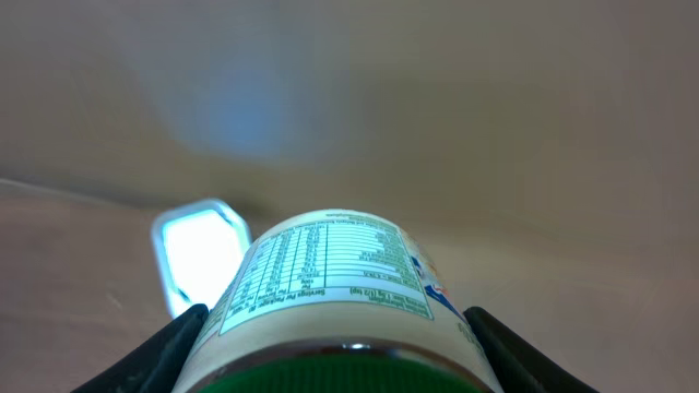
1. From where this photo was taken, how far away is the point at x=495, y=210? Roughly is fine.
42 centimeters
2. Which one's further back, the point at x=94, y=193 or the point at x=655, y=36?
The point at x=94, y=193
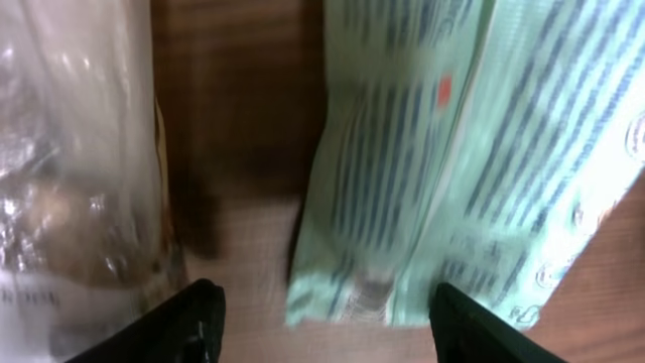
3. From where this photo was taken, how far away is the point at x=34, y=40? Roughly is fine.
8 centimeters
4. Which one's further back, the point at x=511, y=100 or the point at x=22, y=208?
The point at x=22, y=208
